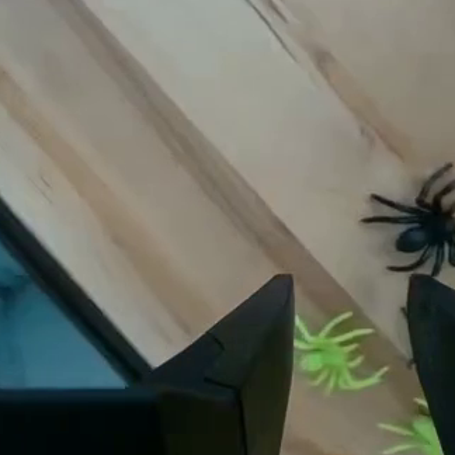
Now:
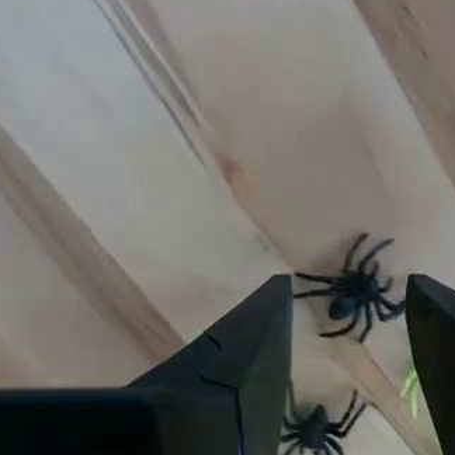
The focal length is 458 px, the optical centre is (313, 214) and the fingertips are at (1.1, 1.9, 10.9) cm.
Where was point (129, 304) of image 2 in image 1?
[246, 201]
